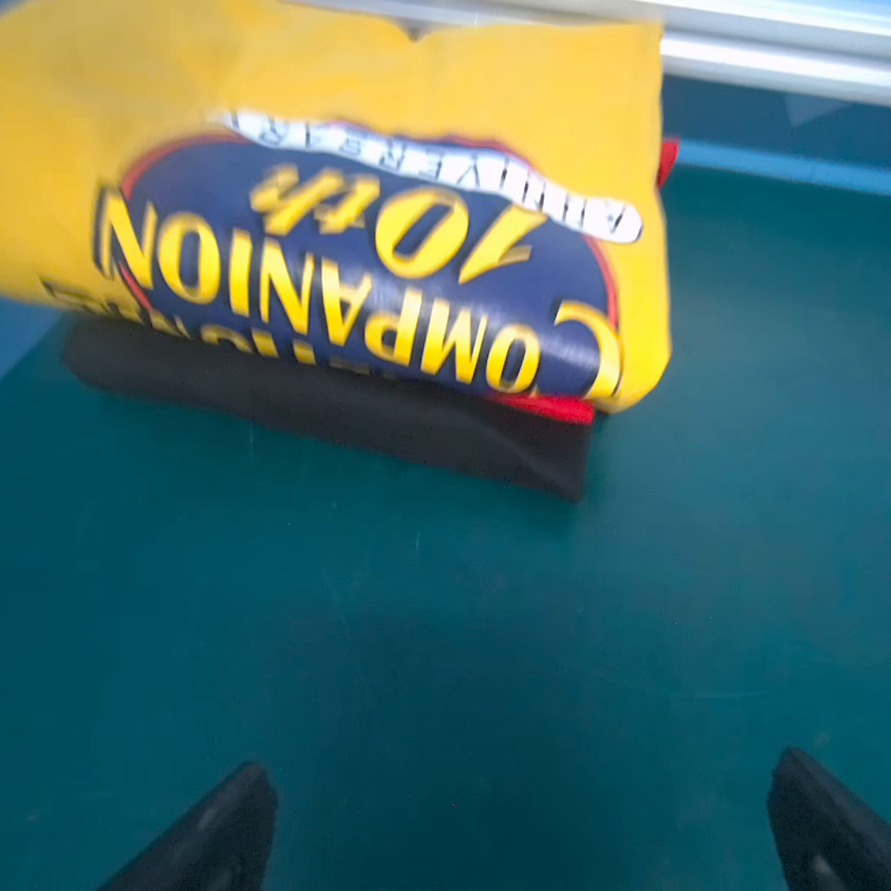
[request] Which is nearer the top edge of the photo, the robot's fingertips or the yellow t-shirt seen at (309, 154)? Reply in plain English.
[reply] The yellow t-shirt seen at (309, 154) is closer to the top edge than the robot's fingertips.
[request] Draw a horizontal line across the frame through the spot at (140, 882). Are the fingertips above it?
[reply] Yes.
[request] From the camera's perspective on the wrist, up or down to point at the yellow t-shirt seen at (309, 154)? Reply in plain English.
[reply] To aim directly at the yellow t-shirt seen at (309, 154), the end effector must shift, in its own camera frame, up.
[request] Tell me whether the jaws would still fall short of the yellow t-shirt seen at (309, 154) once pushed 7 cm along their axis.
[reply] yes
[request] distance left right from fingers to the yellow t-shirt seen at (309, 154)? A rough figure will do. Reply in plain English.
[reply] Taken left-right from the claw, the yellow t-shirt seen at (309, 154) is located 7 cm left.
